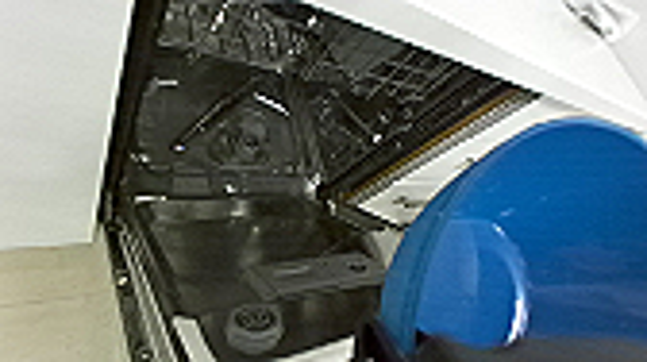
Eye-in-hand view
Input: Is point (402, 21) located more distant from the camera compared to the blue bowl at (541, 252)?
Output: Yes
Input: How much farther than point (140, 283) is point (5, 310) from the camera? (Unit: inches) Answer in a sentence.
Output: Point (5, 310) is 11.2 inches farther back.
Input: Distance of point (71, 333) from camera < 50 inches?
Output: Yes
